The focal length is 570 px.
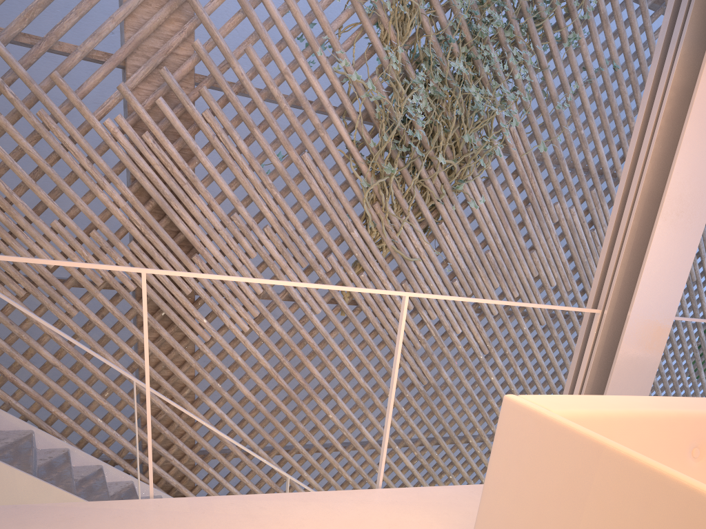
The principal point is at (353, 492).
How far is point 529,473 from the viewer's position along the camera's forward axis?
101 cm

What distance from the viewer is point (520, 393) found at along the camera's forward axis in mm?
3564

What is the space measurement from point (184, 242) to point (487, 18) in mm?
1601

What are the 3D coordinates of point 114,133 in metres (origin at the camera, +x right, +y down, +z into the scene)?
(-0.87, -1.31, 2.07)

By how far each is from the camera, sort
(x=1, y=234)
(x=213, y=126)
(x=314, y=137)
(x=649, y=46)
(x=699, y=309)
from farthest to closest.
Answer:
(x=699, y=309)
(x=649, y=46)
(x=314, y=137)
(x=213, y=126)
(x=1, y=234)

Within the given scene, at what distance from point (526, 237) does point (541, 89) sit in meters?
0.67

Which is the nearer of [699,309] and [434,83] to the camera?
[434,83]

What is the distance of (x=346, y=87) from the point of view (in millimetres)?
3610

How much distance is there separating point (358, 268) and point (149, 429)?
72.0 inches

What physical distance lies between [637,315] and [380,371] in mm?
3180

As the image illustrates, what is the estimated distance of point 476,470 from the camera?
3.58 m

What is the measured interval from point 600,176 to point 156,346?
2605 millimetres

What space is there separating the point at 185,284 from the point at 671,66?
180 centimetres

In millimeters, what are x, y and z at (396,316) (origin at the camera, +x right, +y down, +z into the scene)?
(223, -895, 2883)

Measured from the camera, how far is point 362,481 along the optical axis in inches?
130

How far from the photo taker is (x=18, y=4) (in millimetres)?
2949

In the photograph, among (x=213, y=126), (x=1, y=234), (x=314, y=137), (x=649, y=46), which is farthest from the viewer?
(x=649, y=46)

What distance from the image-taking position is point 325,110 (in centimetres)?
244

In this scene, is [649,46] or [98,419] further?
[649,46]

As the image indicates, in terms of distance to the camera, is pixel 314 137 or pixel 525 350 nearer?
pixel 314 137

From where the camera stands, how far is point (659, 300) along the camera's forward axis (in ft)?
4.66

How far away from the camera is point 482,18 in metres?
2.45

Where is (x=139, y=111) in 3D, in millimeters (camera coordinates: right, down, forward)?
(-780, -1392, 2074)
